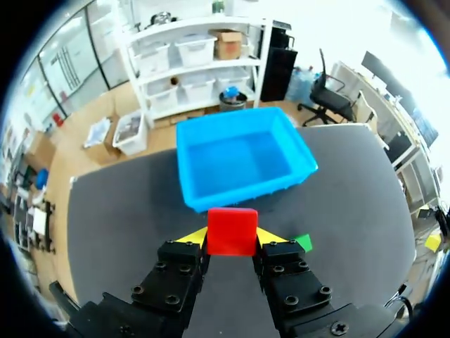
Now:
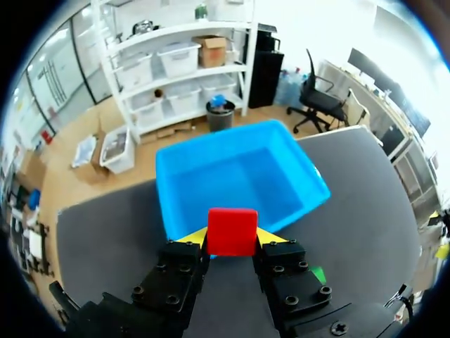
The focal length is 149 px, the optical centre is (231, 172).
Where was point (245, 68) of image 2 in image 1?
[259, 63]
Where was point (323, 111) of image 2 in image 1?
[332, 110]
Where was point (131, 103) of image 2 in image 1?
[146, 89]
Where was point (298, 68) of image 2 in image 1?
[311, 67]
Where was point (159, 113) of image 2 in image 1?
[173, 99]
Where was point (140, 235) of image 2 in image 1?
[154, 195]
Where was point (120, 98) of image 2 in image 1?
[137, 84]
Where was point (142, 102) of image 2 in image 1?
[158, 89]
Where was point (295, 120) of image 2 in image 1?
[305, 116]
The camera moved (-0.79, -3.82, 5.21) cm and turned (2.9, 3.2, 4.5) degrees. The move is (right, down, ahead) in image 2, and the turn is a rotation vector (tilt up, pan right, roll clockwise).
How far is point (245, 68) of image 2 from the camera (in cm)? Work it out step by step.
Match in image 1: (259, 63)
Lens distortion: too large to triangulate
Depth ≈ 102.3 cm
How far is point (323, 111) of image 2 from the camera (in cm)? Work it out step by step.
Match in image 1: (332, 110)
Lens distortion: too large to triangulate
Depth ≈ 105.7 cm
